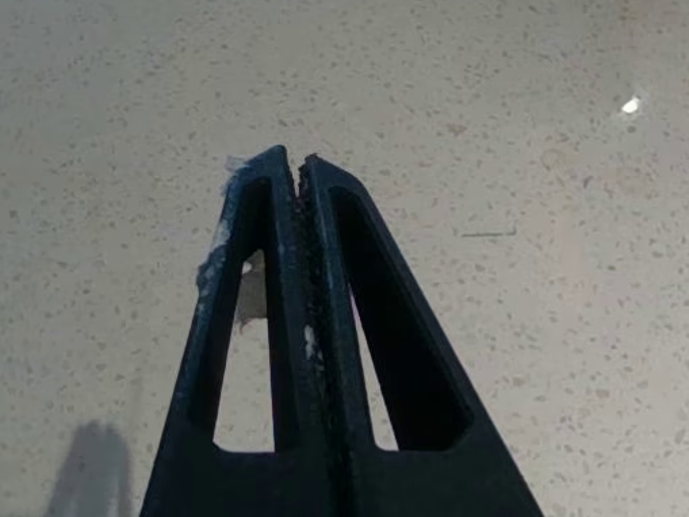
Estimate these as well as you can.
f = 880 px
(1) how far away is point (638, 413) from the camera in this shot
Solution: approx. 37.7 cm
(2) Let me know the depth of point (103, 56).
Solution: approx. 43.0 cm
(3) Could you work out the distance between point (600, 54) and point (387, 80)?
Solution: approx. 11.2 cm
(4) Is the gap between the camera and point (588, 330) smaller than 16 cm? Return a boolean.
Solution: false
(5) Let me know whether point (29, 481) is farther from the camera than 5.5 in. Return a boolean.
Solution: true
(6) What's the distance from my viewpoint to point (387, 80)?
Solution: approx. 44.3 cm
